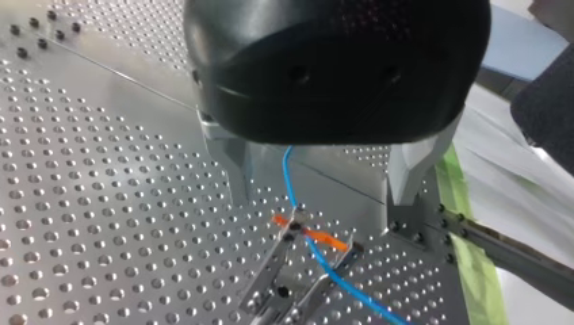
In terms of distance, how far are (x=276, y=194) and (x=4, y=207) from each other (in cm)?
22.8

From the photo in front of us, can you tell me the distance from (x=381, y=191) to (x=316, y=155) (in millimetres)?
92

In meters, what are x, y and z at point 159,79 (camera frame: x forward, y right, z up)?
(0.481, -0.155, 0.112)

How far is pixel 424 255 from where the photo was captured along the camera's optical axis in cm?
45.3

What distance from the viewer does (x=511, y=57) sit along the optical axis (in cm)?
112.9

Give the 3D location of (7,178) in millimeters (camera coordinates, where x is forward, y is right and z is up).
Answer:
(306, -211, -2)

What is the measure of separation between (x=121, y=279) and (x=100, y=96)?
0.212m

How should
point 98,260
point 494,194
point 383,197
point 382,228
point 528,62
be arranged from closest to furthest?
point 98,260 < point 382,228 < point 383,197 < point 494,194 < point 528,62

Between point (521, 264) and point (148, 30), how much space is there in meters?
0.583

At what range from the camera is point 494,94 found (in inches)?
42.72

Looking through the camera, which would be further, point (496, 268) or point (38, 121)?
point (496, 268)

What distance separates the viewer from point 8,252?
268mm

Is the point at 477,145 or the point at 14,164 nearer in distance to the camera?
the point at 14,164

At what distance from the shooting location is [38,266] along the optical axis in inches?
10.62

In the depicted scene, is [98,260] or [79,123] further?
[79,123]

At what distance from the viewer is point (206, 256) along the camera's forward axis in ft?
1.094

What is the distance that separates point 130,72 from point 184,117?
0.279 ft

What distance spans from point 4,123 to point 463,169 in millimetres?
600

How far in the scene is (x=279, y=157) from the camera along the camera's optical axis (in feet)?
1.539

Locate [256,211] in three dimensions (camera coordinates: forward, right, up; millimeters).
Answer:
(392, -34, -35)

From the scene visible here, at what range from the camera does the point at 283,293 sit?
0.187m

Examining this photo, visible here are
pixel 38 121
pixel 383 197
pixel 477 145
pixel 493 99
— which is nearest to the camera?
pixel 38 121

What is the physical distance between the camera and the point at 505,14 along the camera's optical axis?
142.9cm
